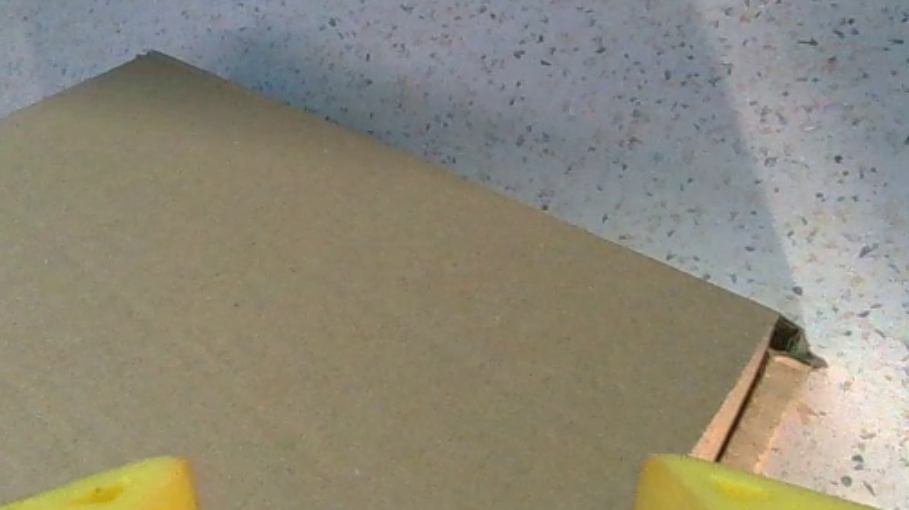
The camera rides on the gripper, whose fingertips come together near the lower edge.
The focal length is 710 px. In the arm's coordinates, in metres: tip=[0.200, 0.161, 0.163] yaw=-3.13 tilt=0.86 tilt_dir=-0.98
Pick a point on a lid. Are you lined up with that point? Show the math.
Lid: pixel (276, 329)
Going straight down, the gripper lands at: (565, 459)
Offset right in the picture ~ -0.067 m
Offset up in the picture ~ 0.029 m
Picture right, in the arm's axes = (cos(yaw), sin(yaw)) = (cos(-3.13), sin(-3.13)) = (-1.000, -0.012)
Picture up, in the arm's axes = (-sin(yaw), cos(yaw)) = (0.012, -1.000)
Move = offset right * picture right + offset up * picture up = -0.067 * (-1.000, -0.012) + 0.029 * (0.012, -1.000) = (0.067, -0.028) m
Goal = tip + move = (0.200, 0.161) + (0.067, -0.028) = (0.267, 0.133) m
Distance to move = sqrt(0.067**2 + (-0.028)**2) = 0.073 m
Lined up (within 0.02 m)? 0.073 >= 0.02, so no
